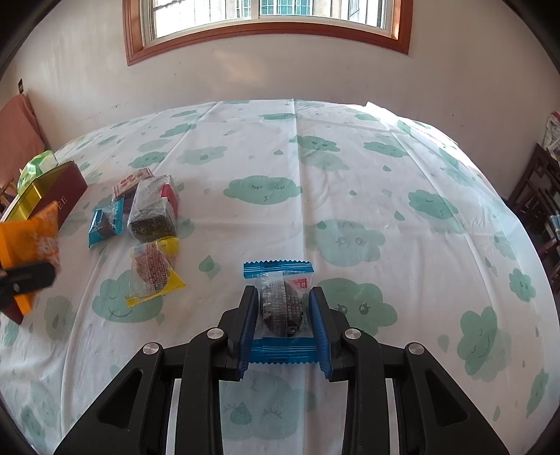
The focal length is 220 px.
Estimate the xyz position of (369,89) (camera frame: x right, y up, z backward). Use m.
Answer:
(0.447, 0.748, -0.836)

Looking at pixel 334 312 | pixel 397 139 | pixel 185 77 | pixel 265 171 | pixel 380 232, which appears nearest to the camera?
pixel 334 312

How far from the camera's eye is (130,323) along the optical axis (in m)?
0.11

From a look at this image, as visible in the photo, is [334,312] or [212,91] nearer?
[334,312]

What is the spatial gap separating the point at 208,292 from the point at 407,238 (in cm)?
16.1

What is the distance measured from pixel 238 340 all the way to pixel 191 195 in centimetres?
16.0

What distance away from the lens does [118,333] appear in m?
0.10

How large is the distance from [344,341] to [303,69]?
3.704ft

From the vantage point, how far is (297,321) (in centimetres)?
10.5

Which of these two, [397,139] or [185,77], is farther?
[185,77]

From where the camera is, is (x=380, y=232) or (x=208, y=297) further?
(x=380, y=232)

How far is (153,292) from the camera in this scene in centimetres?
11.0

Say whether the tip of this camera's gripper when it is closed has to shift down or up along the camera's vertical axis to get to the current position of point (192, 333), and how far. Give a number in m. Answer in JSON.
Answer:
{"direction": "down", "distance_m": 0.021}

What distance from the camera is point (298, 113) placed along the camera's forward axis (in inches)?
13.66

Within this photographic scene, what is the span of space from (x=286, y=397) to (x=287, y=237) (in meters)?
0.11

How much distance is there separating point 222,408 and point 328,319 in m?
0.08

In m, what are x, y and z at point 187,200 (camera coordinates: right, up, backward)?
(-0.088, 0.035, -0.189)

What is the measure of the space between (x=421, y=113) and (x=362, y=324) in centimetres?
127.6

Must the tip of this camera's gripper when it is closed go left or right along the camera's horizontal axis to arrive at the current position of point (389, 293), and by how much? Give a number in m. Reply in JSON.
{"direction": "right", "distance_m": 0.073}

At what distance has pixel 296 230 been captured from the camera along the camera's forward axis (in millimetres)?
165

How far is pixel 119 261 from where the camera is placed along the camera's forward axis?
0.14m

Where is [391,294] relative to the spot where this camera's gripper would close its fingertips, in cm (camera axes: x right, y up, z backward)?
(7.4, -0.2, 0.0)

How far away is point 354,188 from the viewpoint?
201 mm

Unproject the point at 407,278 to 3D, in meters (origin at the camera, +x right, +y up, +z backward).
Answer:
(0.093, -0.030, -0.136)

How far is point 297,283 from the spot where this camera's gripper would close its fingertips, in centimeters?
1.7

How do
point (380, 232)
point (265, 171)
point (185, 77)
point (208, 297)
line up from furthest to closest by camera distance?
point (185, 77) > point (265, 171) > point (380, 232) > point (208, 297)

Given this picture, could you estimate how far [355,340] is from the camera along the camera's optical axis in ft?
0.24
